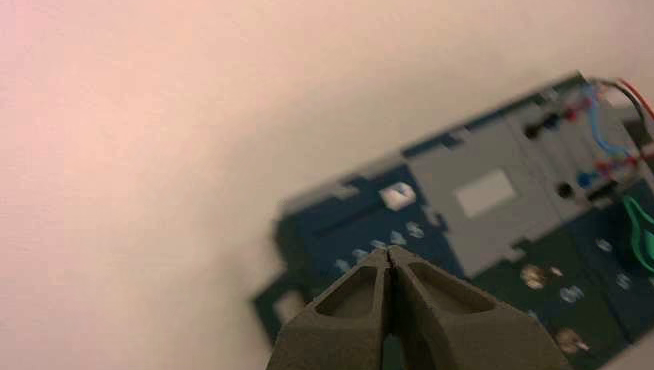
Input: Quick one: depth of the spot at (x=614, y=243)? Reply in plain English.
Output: I'd say 337 mm.
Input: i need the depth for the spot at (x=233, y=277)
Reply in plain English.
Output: The spot at (x=233, y=277) sits about 368 mm away.
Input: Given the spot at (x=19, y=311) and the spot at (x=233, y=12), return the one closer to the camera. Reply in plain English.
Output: Going with the spot at (x=19, y=311).
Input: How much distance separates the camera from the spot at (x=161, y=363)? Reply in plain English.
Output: Around 344 mm.
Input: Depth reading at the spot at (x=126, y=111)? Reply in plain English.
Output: Close to 392 mm.
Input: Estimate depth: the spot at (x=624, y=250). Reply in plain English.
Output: 327 mm, roughly.
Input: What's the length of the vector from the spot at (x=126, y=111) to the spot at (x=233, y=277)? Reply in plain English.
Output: Roughly 173 mm in a straight line.
